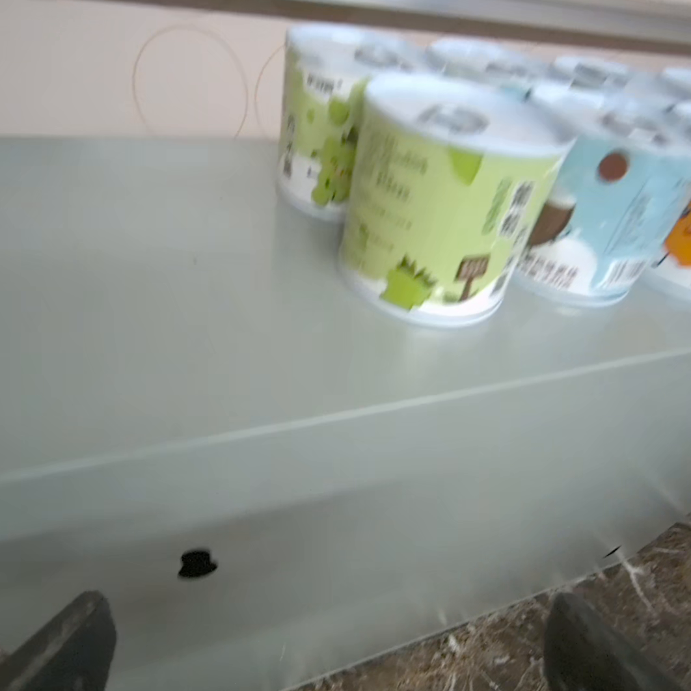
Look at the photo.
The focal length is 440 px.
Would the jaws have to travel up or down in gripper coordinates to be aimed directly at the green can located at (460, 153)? up
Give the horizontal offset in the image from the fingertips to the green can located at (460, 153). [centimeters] right 4.2 cm
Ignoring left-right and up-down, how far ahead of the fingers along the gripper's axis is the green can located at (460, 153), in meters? 0.083 m
